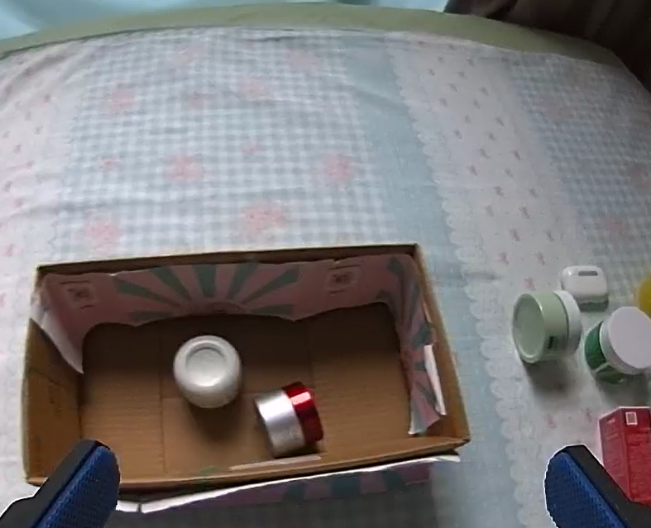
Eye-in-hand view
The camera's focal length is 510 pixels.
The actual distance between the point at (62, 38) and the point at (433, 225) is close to 0.606 metres.
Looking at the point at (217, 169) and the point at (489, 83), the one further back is the point at (489, 83).
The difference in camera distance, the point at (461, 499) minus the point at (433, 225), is -0.139 metres.
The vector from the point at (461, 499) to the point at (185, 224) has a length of 0.373 metres.
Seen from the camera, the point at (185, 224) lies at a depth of 0.505 metres.
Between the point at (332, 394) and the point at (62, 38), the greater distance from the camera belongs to the point at (62, 38).
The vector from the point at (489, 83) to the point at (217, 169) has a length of 0.405 metres.
